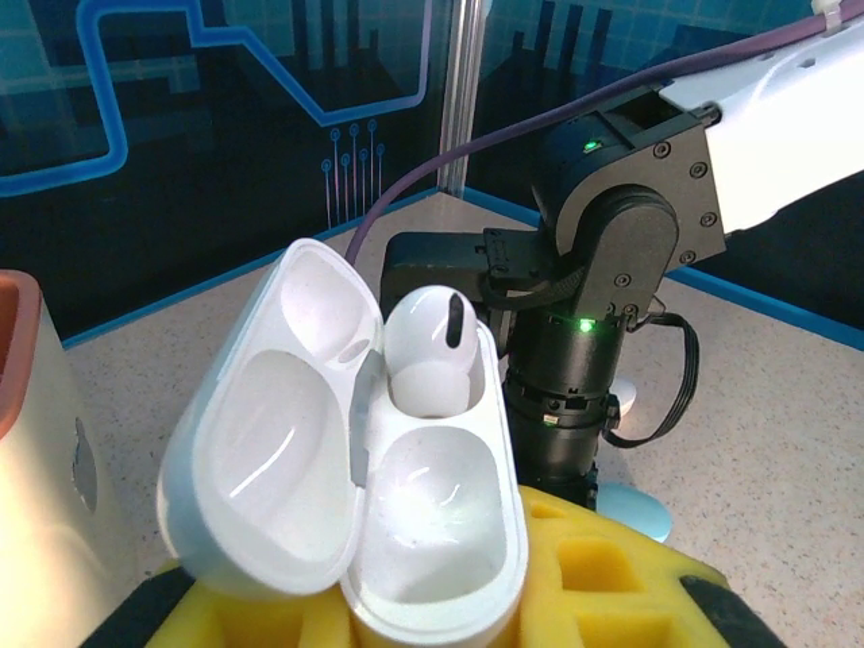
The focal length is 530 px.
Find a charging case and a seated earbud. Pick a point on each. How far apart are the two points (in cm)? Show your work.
Charging case: at (301, 486), depth ≈ 5.9 cm
Seated earbud: at (429, 330), depth ≈ 8.0 cm
Difference across the image ≈ 2.3 cm
Depth difference = 8.0 - 5.9 = 2.1 cm
Straight-line distance = √(difference across the image² + depth difference²) = √(2.3² + 2.1²) = 3.1 cm
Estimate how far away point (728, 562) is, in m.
0.38
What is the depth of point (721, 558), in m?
0.38
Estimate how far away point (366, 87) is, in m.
0.73
